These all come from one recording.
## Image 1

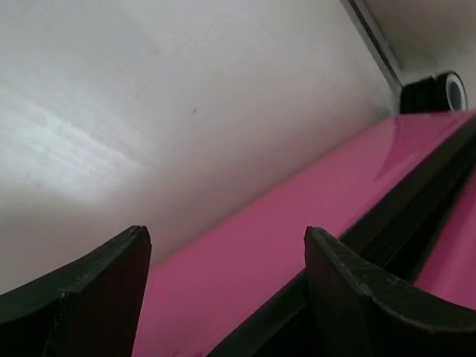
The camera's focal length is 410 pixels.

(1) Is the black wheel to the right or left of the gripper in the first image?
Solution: right
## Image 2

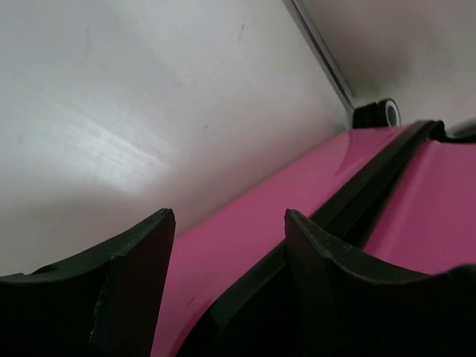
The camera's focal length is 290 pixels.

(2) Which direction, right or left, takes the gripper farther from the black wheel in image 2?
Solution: left
